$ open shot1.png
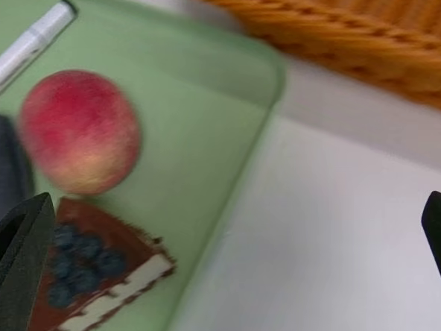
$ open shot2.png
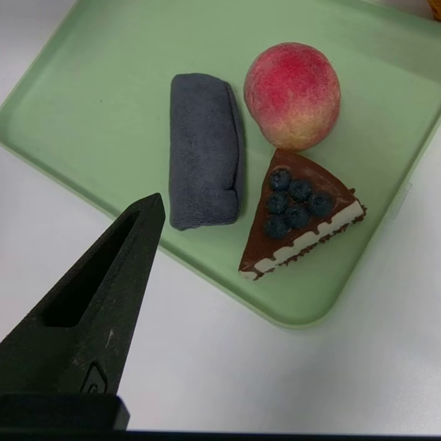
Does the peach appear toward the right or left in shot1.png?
left
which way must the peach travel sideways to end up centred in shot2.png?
left
